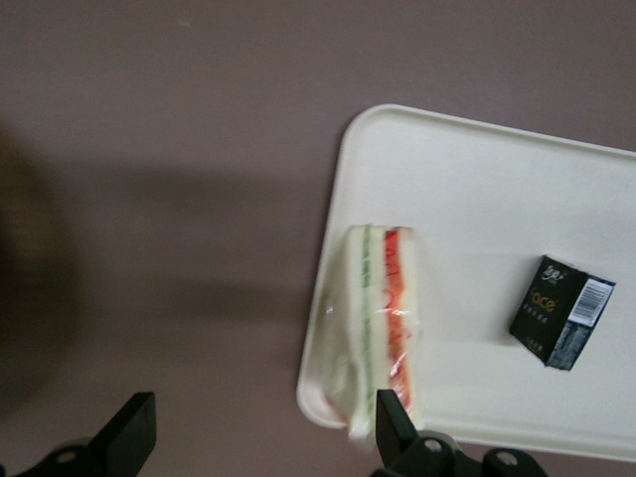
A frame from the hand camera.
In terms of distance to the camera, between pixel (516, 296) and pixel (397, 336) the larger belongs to pixel (516, 296).
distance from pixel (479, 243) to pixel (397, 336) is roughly 0.12 m
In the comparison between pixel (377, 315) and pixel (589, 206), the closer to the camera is pixel (377, 315).
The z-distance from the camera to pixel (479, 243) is 0.31 m.
